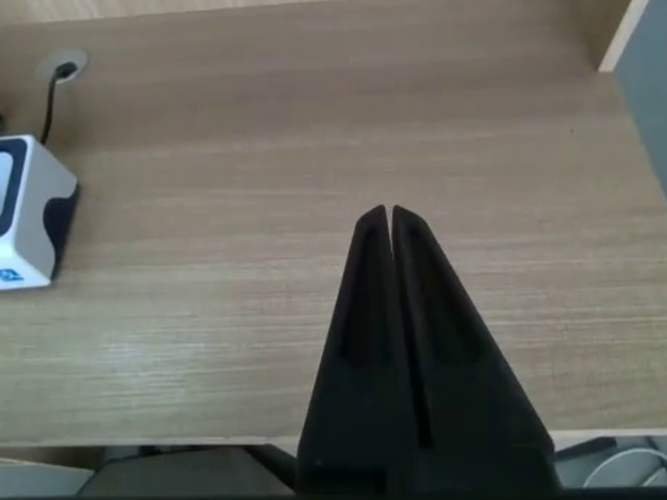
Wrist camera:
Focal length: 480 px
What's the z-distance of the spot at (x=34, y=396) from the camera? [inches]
13.4

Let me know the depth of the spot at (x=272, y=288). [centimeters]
36.6

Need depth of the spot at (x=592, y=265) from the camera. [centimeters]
36.0

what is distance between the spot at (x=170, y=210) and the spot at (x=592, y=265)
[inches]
13.8

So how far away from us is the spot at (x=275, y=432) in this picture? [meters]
0.320

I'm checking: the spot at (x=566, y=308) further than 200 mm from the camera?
yes

